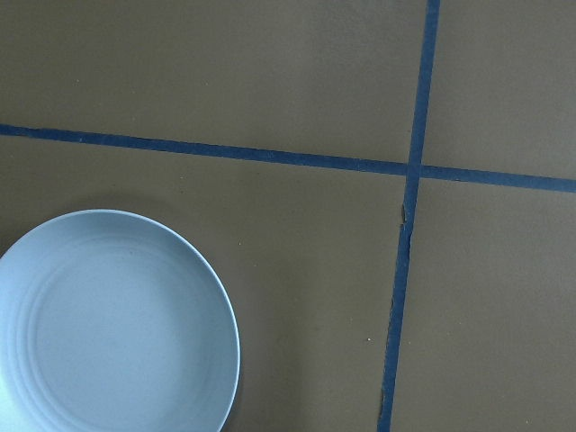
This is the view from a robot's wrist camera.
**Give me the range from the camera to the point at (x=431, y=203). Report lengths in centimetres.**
It's roughly 34.1 centimetres from the lens.

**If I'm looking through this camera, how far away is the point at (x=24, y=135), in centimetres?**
I'd estimate 37.5 centimetres.

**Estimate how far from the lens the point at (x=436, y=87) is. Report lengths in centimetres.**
It's roughly 34.1 centimetres from the lens.

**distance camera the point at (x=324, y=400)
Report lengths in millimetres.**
About 348 millimetres.

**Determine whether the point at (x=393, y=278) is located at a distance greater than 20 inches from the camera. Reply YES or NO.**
NO

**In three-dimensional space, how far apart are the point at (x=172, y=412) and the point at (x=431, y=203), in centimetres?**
Best guess: 28.1 centimetres.

